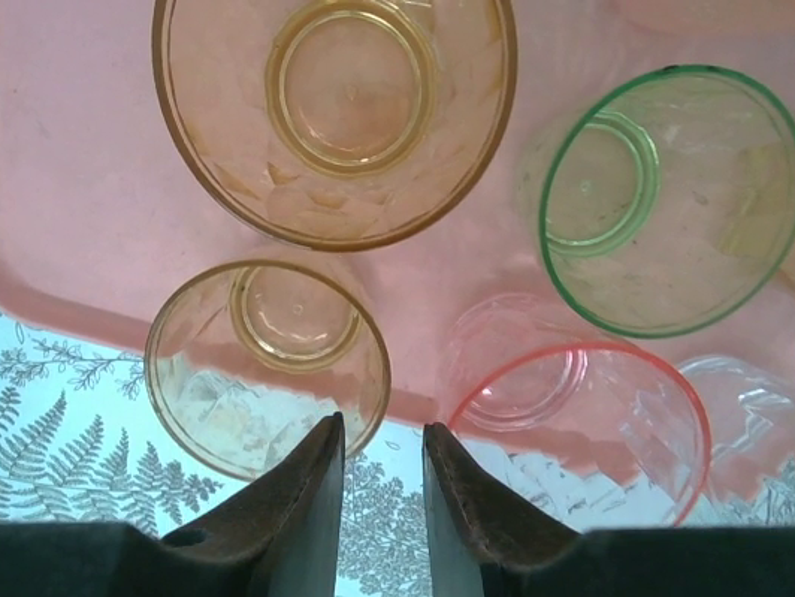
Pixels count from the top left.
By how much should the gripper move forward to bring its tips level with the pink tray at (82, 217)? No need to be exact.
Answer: ~4 inches.
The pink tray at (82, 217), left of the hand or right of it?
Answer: Left.
